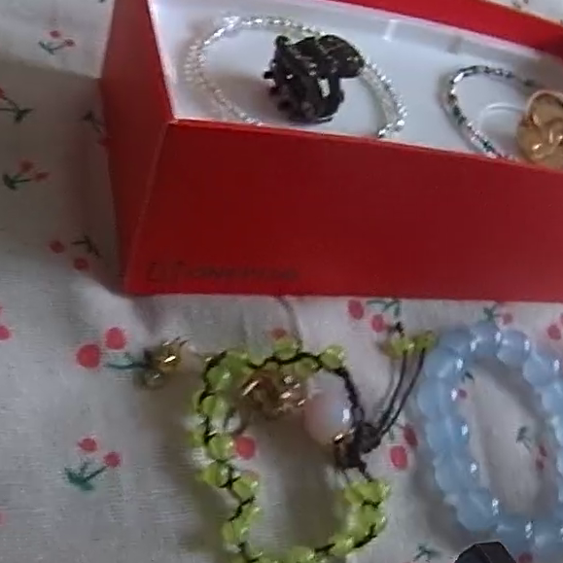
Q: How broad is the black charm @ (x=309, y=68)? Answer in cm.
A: ~2.1 centimeters
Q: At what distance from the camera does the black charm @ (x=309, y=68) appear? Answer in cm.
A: ~17.1 centimeters
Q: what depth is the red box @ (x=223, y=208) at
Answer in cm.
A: ~16.1 centimeters
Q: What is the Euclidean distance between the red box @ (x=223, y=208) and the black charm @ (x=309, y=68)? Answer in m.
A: ~0.047 meters
